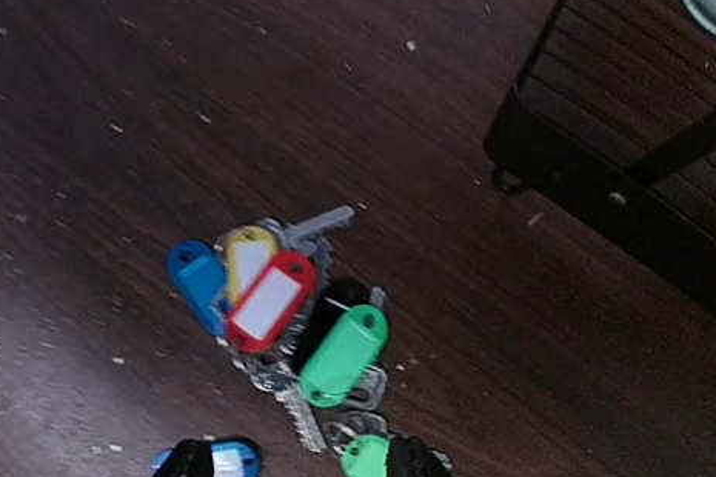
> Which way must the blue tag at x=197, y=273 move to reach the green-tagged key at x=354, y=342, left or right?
right
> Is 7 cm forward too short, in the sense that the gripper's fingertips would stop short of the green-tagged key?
yes
